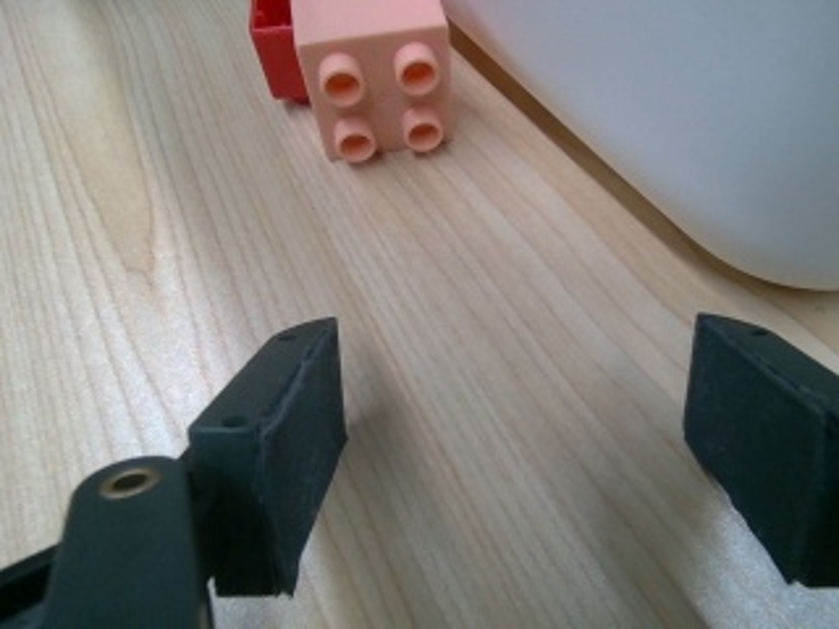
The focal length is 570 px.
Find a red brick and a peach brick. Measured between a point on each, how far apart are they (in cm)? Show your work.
Red brick: pixel (273, 45), depth ~ 13.5 cm
Peach brick: pixel (373, 72), depth ~ 12.4 cm
Offset across the image ~ 2.8 cm
Depth offset = 13.5 - 12.4 = 1.1 cm
Total distance = sqrt(offset across the image**2 + depth offset**2) = sqrt(2.8**2 + 1.1**2) = 3.0 cm
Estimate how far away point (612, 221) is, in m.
0.13
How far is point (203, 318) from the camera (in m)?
0.12
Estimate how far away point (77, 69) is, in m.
0.16
